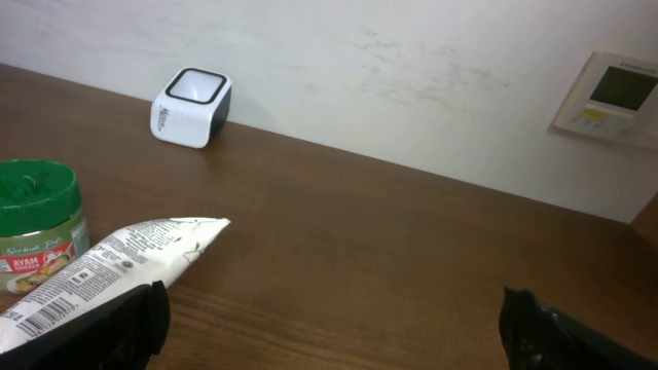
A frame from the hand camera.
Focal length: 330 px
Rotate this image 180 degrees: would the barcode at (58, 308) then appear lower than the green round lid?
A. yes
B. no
B
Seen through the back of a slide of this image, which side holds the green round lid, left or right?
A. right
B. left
A
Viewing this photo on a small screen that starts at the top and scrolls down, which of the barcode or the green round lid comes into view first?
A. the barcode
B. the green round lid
B
